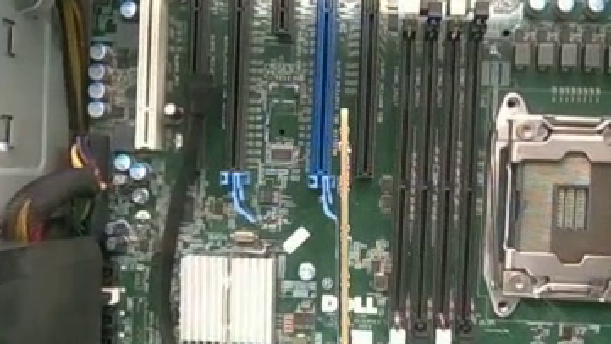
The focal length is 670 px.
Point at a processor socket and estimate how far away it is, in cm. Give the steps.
Pixel: (571, 194)
Edge pixels: (568, 299), (573, 118)
Span in the image = √((573 - 568)² + (299 - 118)²) = 181 px
Actual span ≈ 8.3 cm
Depth = focal length · actual span / span in the image = 670 · 8.3 / 181 = 30.7 cm
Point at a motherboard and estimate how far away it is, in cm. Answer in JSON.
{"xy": [518, 49], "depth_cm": 30.4}
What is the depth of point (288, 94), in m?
0.318
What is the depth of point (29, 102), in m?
0.286
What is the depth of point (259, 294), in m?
0.314
